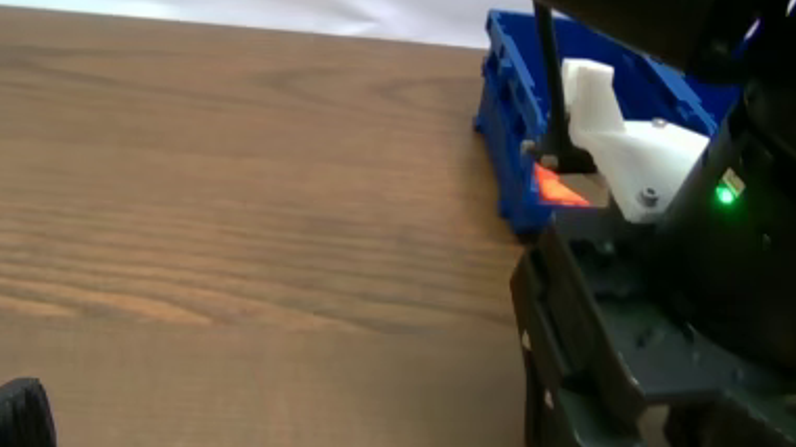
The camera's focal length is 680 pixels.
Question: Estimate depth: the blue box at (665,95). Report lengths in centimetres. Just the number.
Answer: 41.6

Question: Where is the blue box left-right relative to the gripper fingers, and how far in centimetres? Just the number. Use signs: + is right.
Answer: +17.4

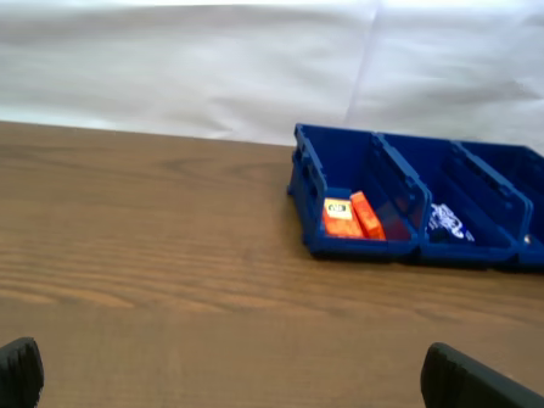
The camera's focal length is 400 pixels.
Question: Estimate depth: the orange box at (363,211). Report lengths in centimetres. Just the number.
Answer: 42.4

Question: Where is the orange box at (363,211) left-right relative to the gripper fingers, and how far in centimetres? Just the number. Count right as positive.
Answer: +14.0

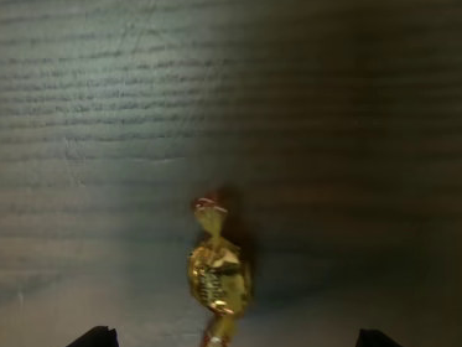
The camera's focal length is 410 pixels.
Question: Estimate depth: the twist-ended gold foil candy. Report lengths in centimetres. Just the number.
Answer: 13.4

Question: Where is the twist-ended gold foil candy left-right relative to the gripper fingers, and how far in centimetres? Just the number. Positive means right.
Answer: -1.0

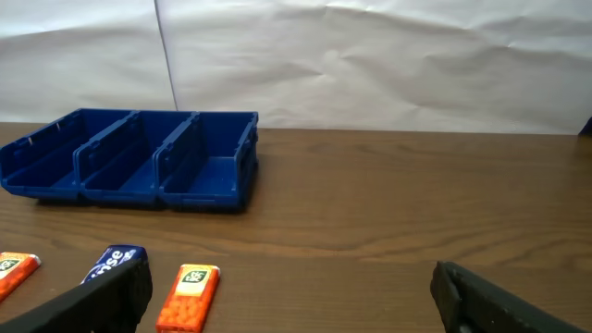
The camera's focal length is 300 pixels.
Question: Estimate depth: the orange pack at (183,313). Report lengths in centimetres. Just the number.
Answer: 23.9

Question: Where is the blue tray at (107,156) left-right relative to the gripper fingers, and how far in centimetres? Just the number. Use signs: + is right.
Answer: -25.9

